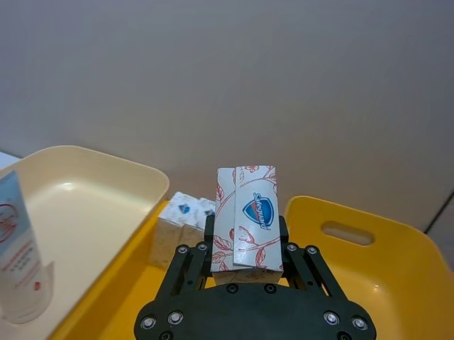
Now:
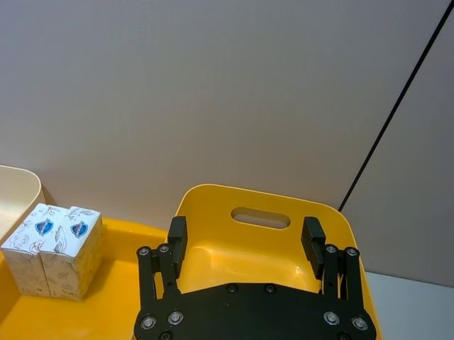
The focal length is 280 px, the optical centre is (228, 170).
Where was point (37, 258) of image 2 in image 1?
[181, 230]
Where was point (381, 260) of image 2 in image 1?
out of view
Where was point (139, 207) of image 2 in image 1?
hidden
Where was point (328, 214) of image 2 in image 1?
[412, 235]
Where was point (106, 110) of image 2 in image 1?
[239, 127]
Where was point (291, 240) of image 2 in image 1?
[373, 258]
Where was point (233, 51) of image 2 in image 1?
[353, 90]
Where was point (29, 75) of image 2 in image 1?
[189, 97]
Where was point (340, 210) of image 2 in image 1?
[426, 232]
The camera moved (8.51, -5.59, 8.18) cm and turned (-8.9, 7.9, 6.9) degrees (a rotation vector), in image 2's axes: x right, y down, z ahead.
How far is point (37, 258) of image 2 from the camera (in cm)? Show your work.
Same point in image 1: (181, 230)
Lens distortion: small
Corrected for the turn = (181, 230) rotated by (8.9, -7.9, -6.9) degrees = (147, 194)
Disparity in x = 147 - 37 = 110 px
Pixels from centre = 147 - 228 = -81 px
Depth = (focal length * move right - pixels from centre * move ahead) / disparity = (280 * 8.51 - (-81) * 8.18) / 110 = (2382.8 - (-662.58)) / 110 = 3045.38 / 110 = 27.7 cm
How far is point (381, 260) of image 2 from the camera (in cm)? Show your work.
Same point in image 1: out of view, so can't triangulate
Depth: about 39.9 cm
